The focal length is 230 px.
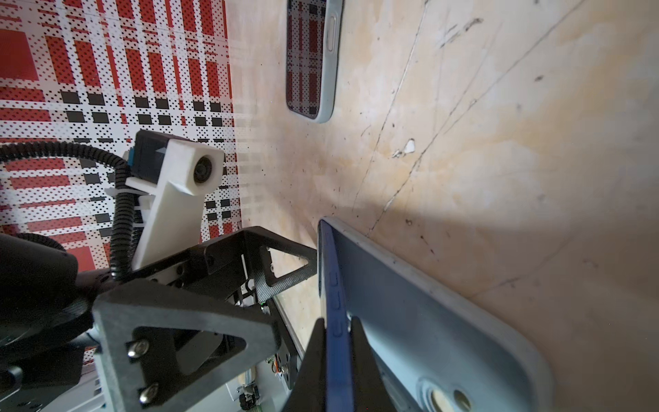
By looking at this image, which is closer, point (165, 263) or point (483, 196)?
point (483, 196)

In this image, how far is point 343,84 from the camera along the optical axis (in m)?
0.153

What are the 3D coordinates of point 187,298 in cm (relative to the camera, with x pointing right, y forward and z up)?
(-7.1, 11.1, -4.4)

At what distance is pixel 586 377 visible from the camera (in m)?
0.068

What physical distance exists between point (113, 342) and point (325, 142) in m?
0.158

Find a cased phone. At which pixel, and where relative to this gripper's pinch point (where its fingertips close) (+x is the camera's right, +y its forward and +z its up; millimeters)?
(313, 60), offset (-13, 67, 142)

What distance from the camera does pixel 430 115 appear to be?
0.101 m

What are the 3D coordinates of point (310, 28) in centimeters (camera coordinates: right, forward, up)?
(-1.7, 16.2, 11.3)

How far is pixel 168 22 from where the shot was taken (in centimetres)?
45.9

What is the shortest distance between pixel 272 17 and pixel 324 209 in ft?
0.670

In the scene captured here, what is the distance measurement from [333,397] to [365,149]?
11.3 cm

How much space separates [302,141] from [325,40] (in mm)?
87

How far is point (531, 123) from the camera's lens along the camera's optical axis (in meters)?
0.071

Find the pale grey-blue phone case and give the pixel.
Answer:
[428,321]

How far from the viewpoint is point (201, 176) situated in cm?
16.3

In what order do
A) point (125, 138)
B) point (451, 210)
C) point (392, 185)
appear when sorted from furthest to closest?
point (125, 138) > point (392, 185) > point (451, 210)

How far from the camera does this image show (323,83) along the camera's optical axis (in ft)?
0.510

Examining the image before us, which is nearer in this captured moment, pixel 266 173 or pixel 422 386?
pixel 422 386

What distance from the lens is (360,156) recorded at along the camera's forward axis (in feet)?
0.478
